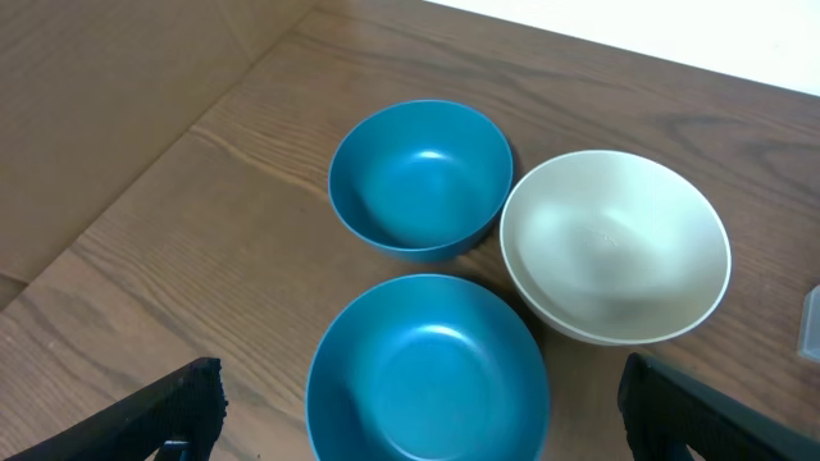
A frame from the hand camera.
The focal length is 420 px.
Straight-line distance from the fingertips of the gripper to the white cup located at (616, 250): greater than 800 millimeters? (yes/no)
no

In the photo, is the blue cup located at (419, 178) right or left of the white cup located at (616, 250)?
left

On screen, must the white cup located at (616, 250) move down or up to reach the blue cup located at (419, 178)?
up

